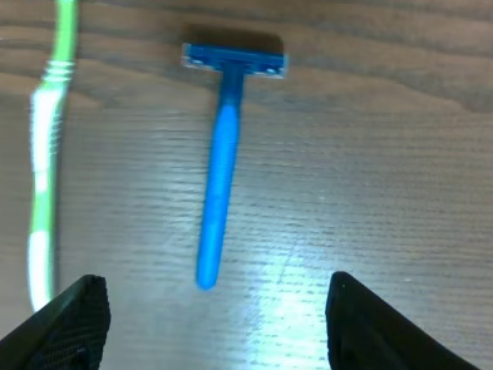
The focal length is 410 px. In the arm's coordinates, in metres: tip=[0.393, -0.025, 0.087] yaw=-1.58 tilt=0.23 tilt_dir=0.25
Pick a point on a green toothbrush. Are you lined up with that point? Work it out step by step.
Green toothbrush: at (48, 98)
Going straight down, the gripper lands at: (215, 184)
Error right in the picture ~ -0.073 m
Error up in the picture ~ 0.034 m
Picture right, in the arm's axes = (cos(yaw), sin(yaw)) = (cos(-1.58), sin(-1.58)) = (-0.009, -1.000)
Picture up, in the arm's axes = (-sin(yaw), cos(yaw)) = (1.000, -0.009)
Move = error right * picture right + error up * picture up = -0.073 * (-0.009, -1.000) + 0.034 * (1.000, -0.009) = (0.035, 0.073) m
New position = tip + move = (0.393, -0.025) + (0.035, 0.073) = (0.428, 0.048) m
Distance to move = sqrt(0.035**2 + 0.073**2) = 0.081 m
Lined up (within 0.02 m)? 0.081 >= 0.02, so no
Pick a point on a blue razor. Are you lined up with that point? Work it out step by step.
Blue razor: at (241, 63)
Going straight down, the gripper lands at: (215, 184)
Error right in the picture ~ 0.010 m
Error up in the picture ~ 0.051 m
Picture right, in the arm's axes = (cos(yaw), sin(yaw)) = (cos(-1.58), sin(-1.58)) = (-0.009, -1.000)
Picture up, in the arm's axes = (-sin(yaw), cos(yaw)) = (1.000, -0.009)
Move = error right * picture right + error up * picture up = 0.010 * (-0.009, -1.000) + 0.051 * (1.000, -0.009) = (0.051, -0.010) m
New position = tip + move = (0.393, -0.025) + (0.051, -0.010) = (0.444, -0.035) m
Distance to move = sqrt(0.051**2 + (-0.010)**2) = 0.052 m
Lined up (within 0.02 m)? 0.052 >= 0.02, so no
